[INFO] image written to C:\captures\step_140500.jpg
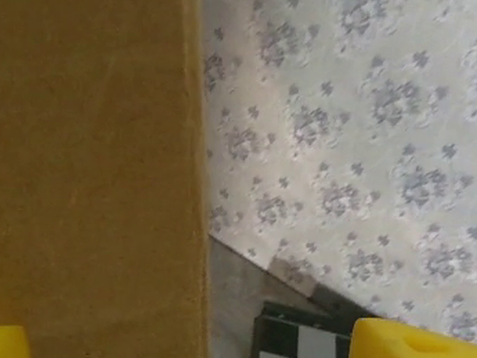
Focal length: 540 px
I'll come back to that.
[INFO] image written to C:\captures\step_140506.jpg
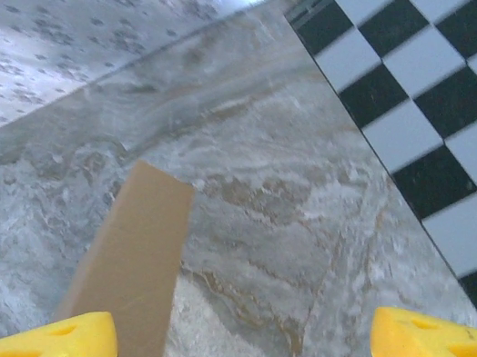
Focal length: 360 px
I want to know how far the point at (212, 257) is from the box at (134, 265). 0.165 meters
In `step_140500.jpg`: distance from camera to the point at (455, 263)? 0.541 meters
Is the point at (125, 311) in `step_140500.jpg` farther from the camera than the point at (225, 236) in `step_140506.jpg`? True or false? false
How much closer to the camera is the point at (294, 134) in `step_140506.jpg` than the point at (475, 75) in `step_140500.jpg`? 0.083 meters
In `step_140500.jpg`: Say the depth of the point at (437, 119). 0.464 meters
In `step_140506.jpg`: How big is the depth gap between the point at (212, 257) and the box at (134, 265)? 0.159 meters
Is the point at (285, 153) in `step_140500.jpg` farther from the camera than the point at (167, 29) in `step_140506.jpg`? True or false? true
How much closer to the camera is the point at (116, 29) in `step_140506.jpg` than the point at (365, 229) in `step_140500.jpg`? 0.134 meters
